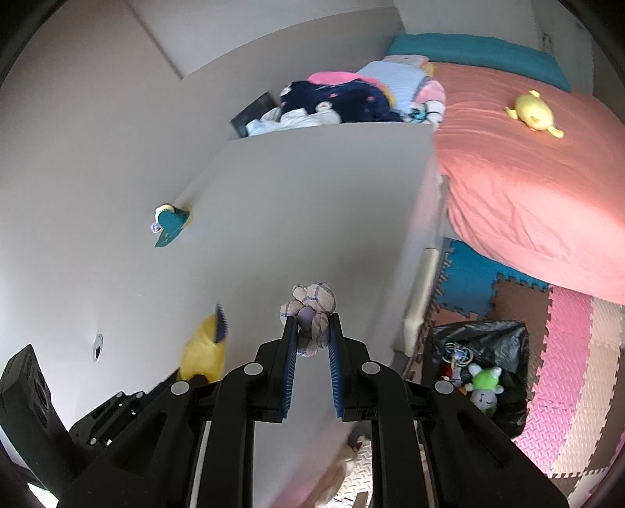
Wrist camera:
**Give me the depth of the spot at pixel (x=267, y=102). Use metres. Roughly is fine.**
Estimated at 0.58 metres.

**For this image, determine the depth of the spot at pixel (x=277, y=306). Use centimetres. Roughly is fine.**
Roughly 22 centimetres.

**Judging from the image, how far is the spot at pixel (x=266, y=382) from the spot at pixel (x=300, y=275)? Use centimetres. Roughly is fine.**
~16 centimetres

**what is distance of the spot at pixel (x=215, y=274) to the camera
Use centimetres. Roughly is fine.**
Its depth is about 28 centimetres.

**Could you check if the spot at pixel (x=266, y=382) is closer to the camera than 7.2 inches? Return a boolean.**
True

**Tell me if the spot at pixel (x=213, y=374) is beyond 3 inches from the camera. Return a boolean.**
True

